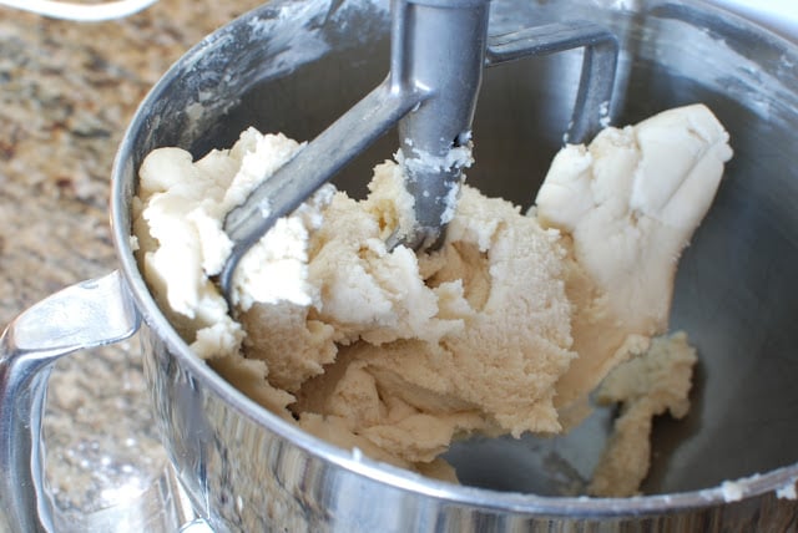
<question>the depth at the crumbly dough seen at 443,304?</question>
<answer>42.5 centimetres</answer>
